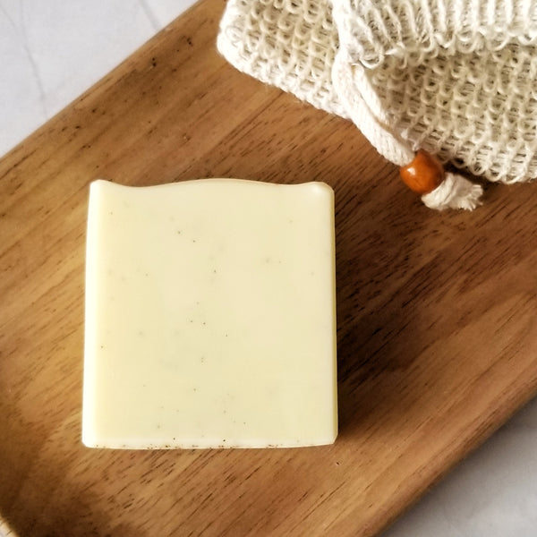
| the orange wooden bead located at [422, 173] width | 1.1 centimeters |
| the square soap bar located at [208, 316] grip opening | 6.6 centimeters |
